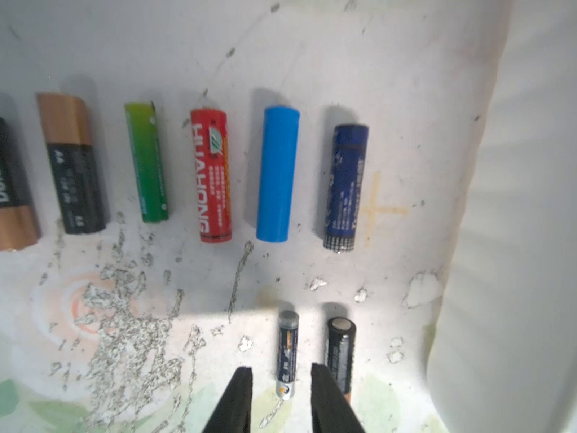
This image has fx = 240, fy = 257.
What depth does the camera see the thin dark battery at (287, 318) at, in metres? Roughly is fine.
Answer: ~0.12 metres
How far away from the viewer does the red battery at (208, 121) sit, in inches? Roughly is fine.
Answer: ~3 inches
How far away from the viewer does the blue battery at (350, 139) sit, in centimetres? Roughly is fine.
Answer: ~9 centimetres
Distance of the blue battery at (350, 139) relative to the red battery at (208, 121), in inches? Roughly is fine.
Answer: ~2 inches
